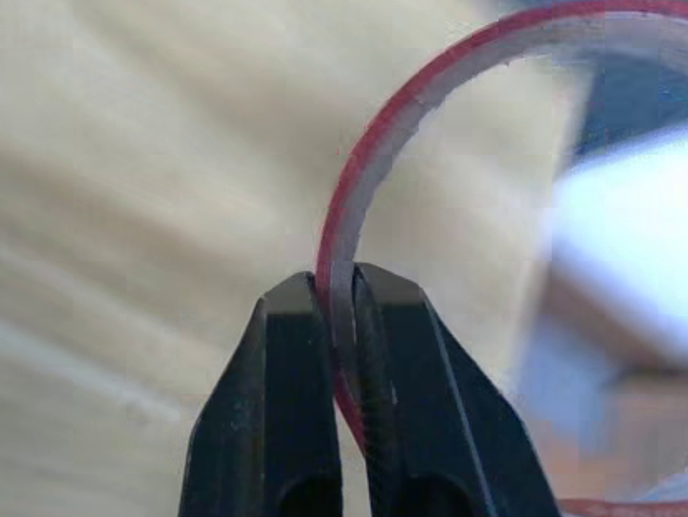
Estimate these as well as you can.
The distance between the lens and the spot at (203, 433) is 2.7 inches.
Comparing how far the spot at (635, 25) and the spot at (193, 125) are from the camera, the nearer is the spot at (635, 25).
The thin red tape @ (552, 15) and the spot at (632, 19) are 0.4 inches apart.
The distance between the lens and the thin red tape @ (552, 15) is 3.5 inches.
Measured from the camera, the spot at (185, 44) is 9.1 inches away.
